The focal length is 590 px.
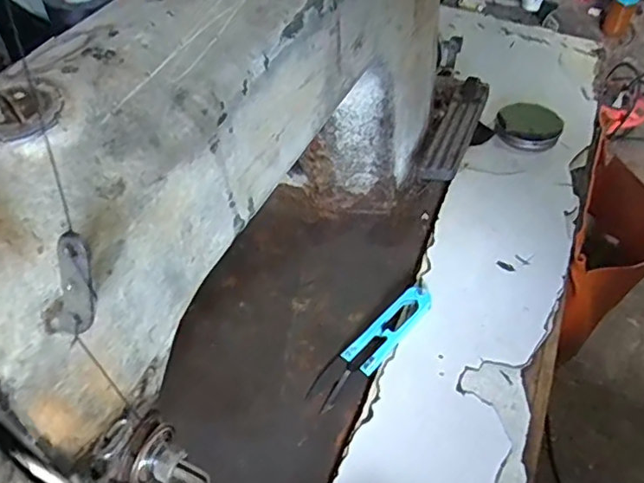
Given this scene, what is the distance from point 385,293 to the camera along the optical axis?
405mm

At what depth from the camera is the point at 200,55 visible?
18.6cm

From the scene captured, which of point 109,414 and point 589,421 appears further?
point 589,421

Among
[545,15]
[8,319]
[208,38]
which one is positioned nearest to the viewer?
[8,319]

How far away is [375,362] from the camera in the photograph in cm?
36.1

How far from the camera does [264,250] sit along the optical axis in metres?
0.429

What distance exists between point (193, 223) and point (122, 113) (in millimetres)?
40

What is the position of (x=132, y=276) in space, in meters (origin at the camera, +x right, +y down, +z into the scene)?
(-0.052, 0.010, 0.163)

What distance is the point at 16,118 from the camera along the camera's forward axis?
0.145 m

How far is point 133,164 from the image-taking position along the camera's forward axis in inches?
6.12

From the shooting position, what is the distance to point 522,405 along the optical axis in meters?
0.343

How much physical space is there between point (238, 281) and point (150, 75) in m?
0.247

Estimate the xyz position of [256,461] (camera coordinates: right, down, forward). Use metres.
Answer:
(-0.036, 0.121, 0.324)

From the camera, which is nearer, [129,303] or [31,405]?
[31,405]

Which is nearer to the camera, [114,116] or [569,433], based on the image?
[114,116]

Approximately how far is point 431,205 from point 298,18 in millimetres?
260

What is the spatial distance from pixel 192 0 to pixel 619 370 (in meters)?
1.228

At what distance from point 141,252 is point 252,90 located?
0.222ft

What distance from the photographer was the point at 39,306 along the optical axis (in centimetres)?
13.2

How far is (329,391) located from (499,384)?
0.102m

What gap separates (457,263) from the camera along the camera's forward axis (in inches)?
15.99

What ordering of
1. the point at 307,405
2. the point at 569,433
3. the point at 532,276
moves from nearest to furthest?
the point at 307,405
the point at 532,276
the point at 569,433

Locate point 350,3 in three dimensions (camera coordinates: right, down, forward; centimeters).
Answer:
(1.3, -10.3, 25.4)
